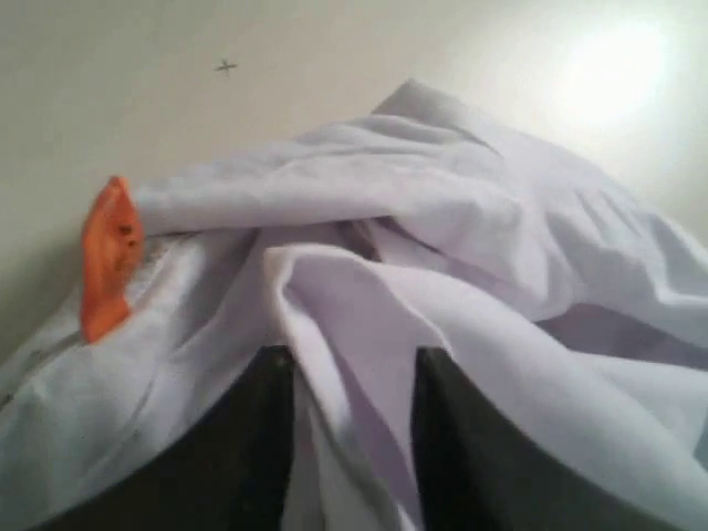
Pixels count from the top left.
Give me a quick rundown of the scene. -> A crumpled white cloth is spread over a pale, smooth surface, with a small orange piece at its left side. Two dark gripper fingers reach in from the bottom of the view. A bright glare shows on the surface at the upper right.
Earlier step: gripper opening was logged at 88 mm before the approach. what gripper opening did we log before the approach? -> The gripper opening was logged at 88 mm.
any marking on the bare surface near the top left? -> a small dark cross mark
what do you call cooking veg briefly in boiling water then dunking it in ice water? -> blanching
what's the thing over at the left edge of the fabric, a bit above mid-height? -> a small orange tag or clip
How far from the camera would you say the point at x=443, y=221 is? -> ~18.5 centimetres
